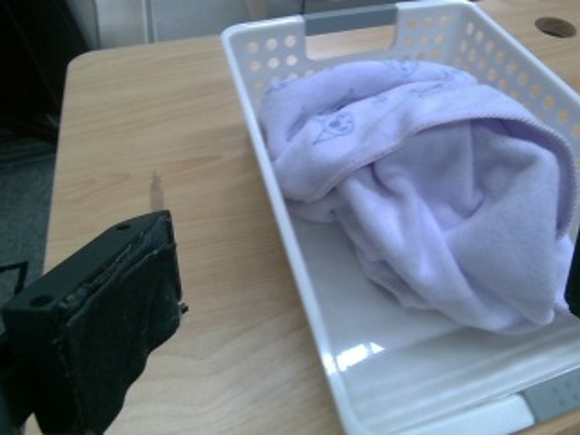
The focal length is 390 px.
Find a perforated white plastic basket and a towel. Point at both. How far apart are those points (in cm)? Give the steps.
Perforated white plastic basket: pixel (428, 376), depth ≈ 22.4 cm
Towel: pixel (415, 158), depth ≈ 20.6 cm
Difference across the image ≈ 12.2 cm
Depth difference = 22.4 − 20.6 = 1.8 cm
Distance = √(difference across the image² + depth difference²) = √(12.2² + 1.8²) = 12.3 cm
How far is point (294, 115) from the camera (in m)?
0.235
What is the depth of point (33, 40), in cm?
102.1
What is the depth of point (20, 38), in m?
0.991
